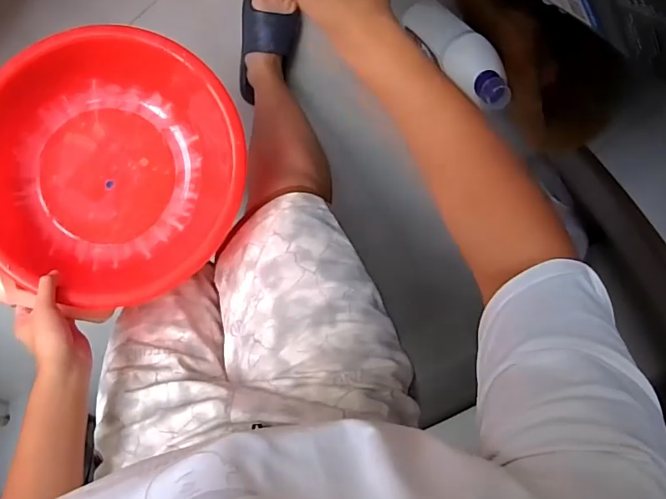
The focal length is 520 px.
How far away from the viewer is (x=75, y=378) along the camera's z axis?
0.484m

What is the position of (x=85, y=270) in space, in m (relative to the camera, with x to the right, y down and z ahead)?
(-0.332, 0.031, 0.641)

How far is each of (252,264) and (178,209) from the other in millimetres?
133

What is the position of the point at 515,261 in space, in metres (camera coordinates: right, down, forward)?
(0.149, 0.011, 0.399)

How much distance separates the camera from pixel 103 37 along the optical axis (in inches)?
23.02

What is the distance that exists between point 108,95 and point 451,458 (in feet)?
2.138

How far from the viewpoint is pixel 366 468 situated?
27.2cm

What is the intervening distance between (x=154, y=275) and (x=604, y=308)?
1.782 ft

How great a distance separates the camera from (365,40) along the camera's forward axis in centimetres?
39.9

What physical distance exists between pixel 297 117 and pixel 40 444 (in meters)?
0.684

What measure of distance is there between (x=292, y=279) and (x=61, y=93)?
40.9 cm

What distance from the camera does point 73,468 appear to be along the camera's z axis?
17.63 inches

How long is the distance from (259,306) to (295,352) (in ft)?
0.291

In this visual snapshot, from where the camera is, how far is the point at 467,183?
15.57 inches

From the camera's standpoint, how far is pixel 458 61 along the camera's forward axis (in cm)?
91.5

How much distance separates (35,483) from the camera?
0.404 meters

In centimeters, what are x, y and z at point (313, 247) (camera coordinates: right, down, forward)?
(-2.5, -0.2, 65.1)

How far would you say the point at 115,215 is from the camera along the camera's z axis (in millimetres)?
665
